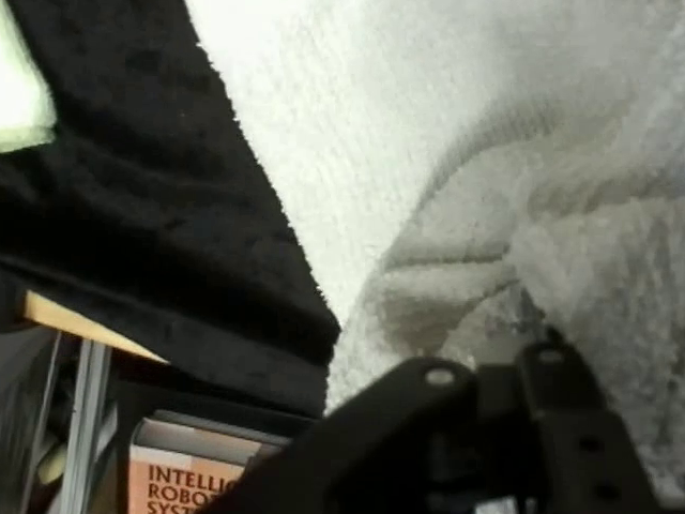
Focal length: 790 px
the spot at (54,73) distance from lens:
300 mm
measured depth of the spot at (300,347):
335 mm
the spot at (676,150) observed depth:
144 mm
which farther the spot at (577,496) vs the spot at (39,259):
the spot at (39,259)
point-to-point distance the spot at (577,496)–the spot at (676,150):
84 mm
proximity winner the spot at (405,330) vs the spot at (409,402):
the spot at (409,402)
